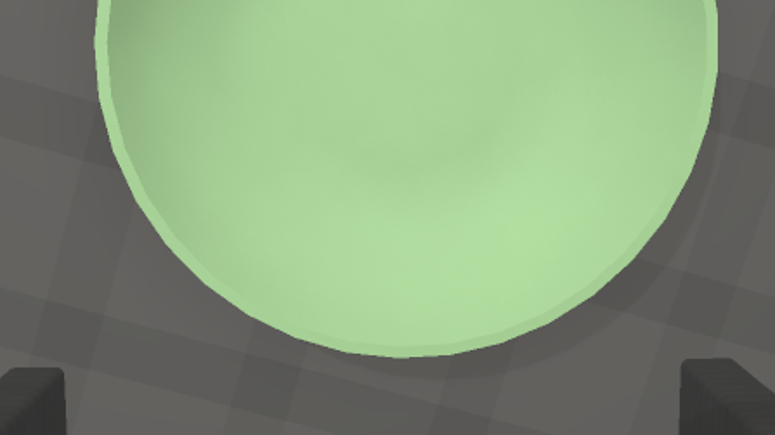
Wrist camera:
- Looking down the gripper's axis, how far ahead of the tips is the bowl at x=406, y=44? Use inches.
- Approximately 4.9 inches.
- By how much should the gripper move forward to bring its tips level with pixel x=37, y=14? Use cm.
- Approximately 12.5 centimetres.
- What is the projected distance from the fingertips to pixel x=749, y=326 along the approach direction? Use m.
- Approximately 0.134 metres.
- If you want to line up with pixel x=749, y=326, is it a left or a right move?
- Right.
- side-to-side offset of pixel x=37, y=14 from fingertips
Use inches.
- Left by 3.6 inches.
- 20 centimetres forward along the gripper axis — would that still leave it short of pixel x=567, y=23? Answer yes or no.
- No.
